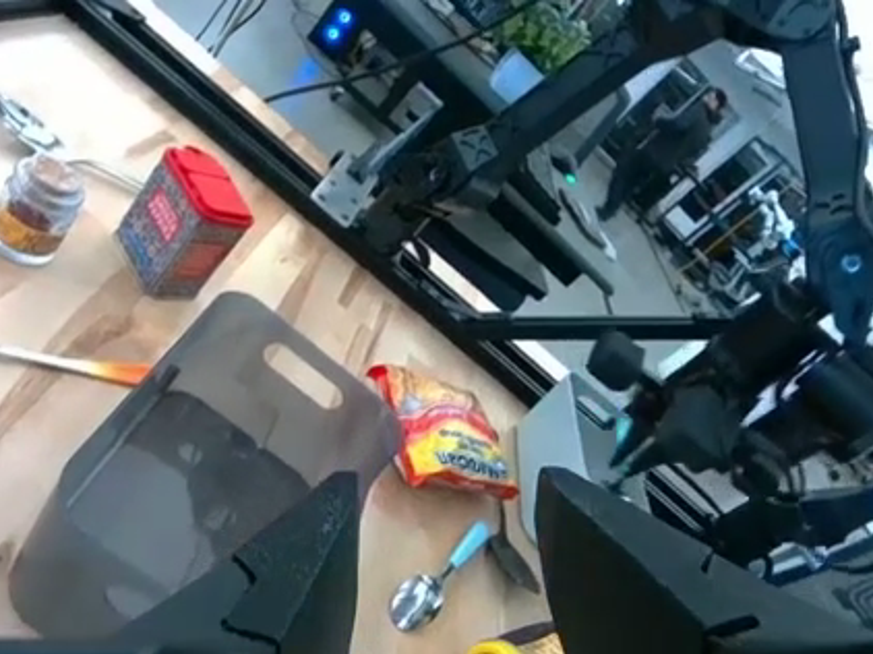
**Question:** Tell me the distance from the camera to the small spice jar at (38, 205).
**Answer:** That's 14.9 inches.

**Question:** The small spice jar at (38, 205) length?
**Answer:** My estimate is 2.6 inches.

**Question:** Depth reading at the grey bin at (212, 452)?
**Answer:** That's 16.1 inches.

